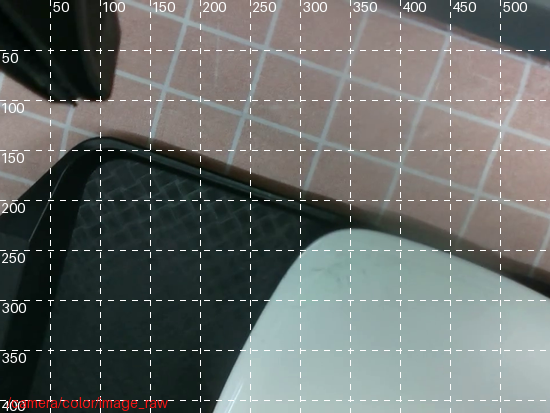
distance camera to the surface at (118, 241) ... 0.327 metres
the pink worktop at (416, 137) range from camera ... 0.311 metres
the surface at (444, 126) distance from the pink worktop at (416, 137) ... 0.017 metres
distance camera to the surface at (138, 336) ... 0.339 metres
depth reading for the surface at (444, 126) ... 0.309 metres
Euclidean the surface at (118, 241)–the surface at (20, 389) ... 0.118 metres
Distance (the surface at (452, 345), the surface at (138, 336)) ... 0.199 metres
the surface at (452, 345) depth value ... 0.327 metres
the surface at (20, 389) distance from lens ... 0.340 metres
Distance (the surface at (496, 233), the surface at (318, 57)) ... 0.151 metres
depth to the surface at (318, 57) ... 0.306 metres
